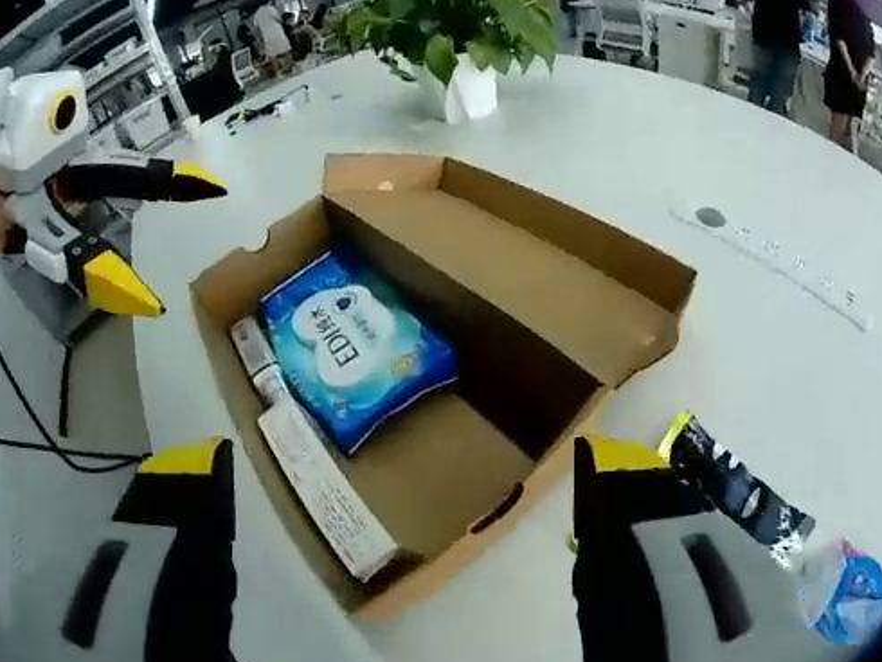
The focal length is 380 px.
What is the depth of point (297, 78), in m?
1.464
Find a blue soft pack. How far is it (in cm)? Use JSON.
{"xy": [357, 348], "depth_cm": 27.8}
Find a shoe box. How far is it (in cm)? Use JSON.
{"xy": [447, 456], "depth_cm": 23.2}
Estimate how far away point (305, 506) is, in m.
0.175
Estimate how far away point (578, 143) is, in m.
0.493
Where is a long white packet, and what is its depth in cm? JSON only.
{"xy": [312, 474], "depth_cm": 18.0}
